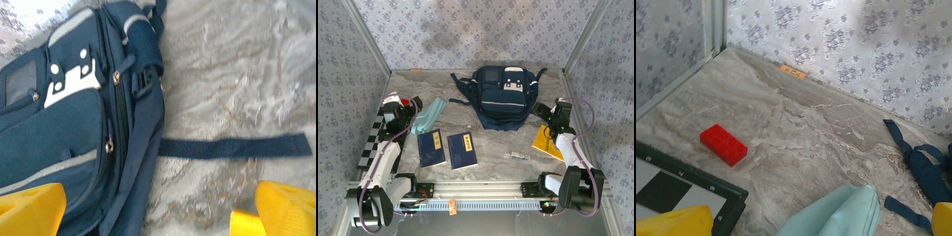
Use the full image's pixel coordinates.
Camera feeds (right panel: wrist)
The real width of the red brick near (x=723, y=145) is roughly 3.6 cm.
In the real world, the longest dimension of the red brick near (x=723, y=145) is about 6.8 cm.
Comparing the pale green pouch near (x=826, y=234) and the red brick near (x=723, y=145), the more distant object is the red brick.
